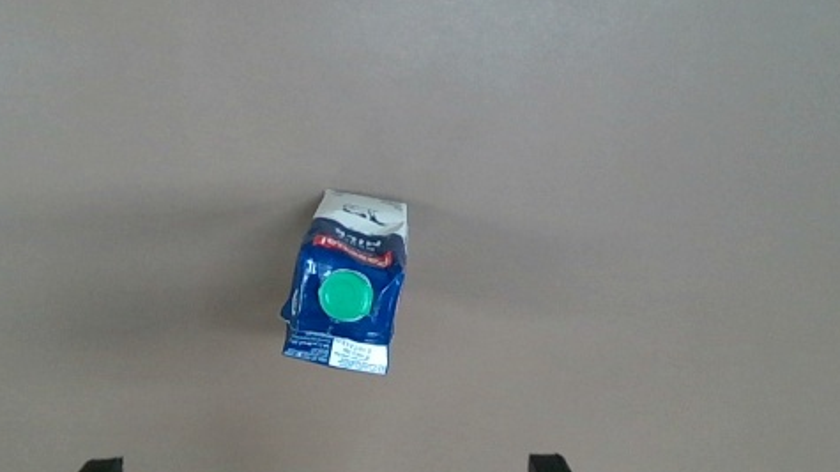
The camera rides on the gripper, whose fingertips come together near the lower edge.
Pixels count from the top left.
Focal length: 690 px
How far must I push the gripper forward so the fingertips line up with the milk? For the fingertips to be even with the milk, the arm must advance 267 mm.
